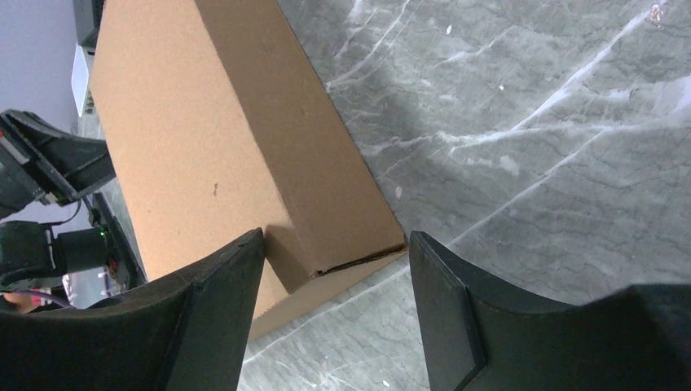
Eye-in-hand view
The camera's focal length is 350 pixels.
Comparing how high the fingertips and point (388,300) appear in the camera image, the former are higher.
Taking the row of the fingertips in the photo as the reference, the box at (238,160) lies above it.
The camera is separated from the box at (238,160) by 6.1 inches.
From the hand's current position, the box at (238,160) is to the left.
